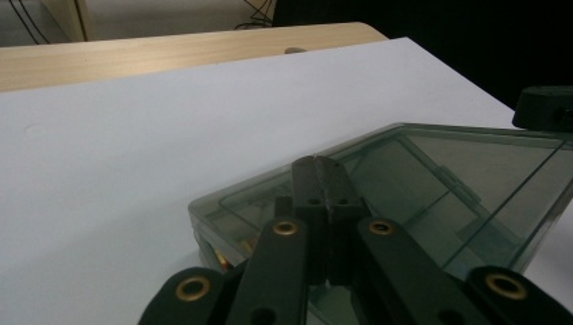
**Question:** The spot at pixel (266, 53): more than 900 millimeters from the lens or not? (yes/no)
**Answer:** No

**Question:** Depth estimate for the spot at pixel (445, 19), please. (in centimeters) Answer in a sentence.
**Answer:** The estimated depth of the spot at pixel (445, 19) from the camera is 82.0 centimeters.

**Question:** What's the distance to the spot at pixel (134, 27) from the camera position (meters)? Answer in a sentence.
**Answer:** From the lens, the spot at pixel (134, 27) is about 1.532 meters away.

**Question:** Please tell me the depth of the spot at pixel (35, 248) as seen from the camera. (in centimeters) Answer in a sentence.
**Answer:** Seen from the camera, the spot at pixel (35, 248) lies at a depth of 16.6 centimeters.

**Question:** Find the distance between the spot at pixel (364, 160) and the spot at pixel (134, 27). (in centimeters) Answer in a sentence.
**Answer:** As the crow flies, the spot at pixel (364, 160) to the spot at pixel (134, 27) is 171.1 centimeters.

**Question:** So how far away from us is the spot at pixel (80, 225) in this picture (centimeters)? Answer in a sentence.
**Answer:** The spot at pixel (80, 225) appears at a camera distance of 18.1 centimeters.

